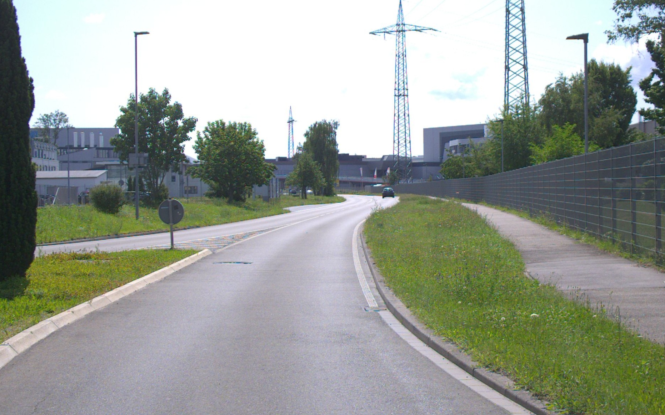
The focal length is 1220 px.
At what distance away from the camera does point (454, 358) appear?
10838mm

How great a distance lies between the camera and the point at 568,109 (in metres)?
79.4

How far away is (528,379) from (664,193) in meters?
12.0

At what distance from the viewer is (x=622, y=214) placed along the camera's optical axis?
2512 centimetres

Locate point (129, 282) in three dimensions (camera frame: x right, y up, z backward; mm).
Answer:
(-3116, -1144, -18747)

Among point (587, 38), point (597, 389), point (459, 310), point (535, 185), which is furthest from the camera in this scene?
point (535, 185)

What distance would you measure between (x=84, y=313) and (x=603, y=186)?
1683cm

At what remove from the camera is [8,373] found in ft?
33.7

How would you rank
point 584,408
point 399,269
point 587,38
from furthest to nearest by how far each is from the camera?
point 587,38
point 399,269
point 584,408

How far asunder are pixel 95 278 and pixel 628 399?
12497 mm

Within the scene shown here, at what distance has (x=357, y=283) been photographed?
19.7 metres

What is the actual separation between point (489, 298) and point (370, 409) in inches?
212

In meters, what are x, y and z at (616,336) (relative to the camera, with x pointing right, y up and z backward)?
(2.45, -1.11, -10.57)

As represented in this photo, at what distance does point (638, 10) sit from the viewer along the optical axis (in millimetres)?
26440

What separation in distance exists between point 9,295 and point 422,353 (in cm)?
718

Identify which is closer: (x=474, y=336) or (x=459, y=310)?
(x=474, y=336)

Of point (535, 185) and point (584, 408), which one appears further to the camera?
point (535, 185)

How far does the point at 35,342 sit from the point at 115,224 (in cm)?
3024

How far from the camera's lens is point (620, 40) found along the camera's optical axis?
26689 mm

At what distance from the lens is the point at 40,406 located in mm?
8735

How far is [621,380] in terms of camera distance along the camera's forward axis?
876cm

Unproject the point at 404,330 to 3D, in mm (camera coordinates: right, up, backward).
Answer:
(791, -1350, -13505)

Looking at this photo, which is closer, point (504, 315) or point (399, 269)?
point (504, 315)
